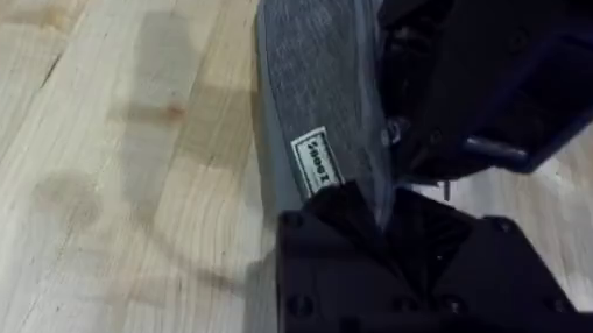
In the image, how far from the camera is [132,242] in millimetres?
224

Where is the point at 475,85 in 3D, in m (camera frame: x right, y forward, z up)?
(0.049, 0.120, 0.022)

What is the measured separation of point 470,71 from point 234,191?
0.160 meters

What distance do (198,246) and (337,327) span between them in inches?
5.22

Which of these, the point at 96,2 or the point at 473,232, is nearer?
the point at 473,232

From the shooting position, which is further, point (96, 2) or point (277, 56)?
point (96, 2)

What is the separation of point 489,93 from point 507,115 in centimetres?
1.0

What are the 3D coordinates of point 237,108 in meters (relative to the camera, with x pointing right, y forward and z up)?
(-0.040, 0.279, 0.038)

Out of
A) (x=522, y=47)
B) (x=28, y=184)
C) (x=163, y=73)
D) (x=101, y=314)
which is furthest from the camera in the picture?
(x=163, y=73)

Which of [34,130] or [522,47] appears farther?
[34,130]

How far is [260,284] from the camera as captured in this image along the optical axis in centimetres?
22.7

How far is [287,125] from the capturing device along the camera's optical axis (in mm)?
234

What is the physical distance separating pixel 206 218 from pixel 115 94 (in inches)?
4.07

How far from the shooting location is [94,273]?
213 mm

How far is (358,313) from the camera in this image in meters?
0.120

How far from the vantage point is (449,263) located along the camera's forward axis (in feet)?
0.469

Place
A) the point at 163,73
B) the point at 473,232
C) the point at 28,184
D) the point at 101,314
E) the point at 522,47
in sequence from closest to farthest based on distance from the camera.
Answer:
the point at 522,47
the point at 473,232
the point at 101,314
the point at 28,184
the point at 163,73

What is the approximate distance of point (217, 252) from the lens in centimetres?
23.1

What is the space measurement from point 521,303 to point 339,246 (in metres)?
0.055

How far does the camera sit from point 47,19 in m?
0.284

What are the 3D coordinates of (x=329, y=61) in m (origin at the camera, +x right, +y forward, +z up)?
(0.016, 0.218, 0.054)

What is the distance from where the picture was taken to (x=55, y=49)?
27.4cm

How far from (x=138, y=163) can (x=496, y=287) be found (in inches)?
7.69
